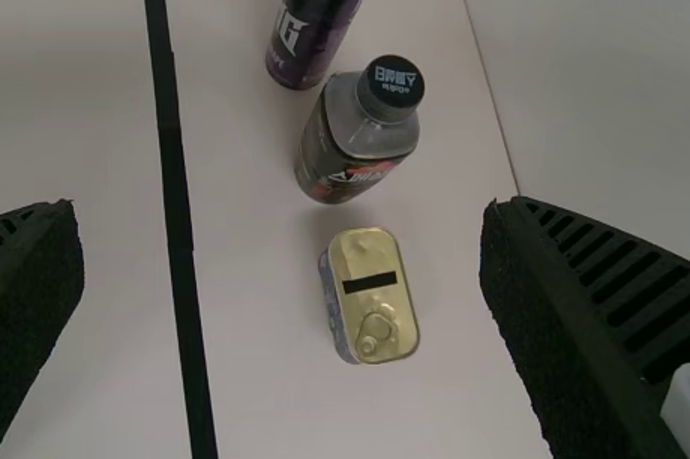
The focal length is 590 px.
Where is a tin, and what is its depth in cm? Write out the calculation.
Position in the image: (371, 296)
Edges: (350, 230), (383, 361)
Size in pixels = sqrt((383 - 350)^2 + (361 - 230)^2) = 135 px
Real size: about 9.8 cm
Distance from the camera = focal length * real size / size in pixels = 590 * 9.8 / 135 = 42.8 cm
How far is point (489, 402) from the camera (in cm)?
48.0
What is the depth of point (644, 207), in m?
0.421
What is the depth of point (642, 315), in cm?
7.7
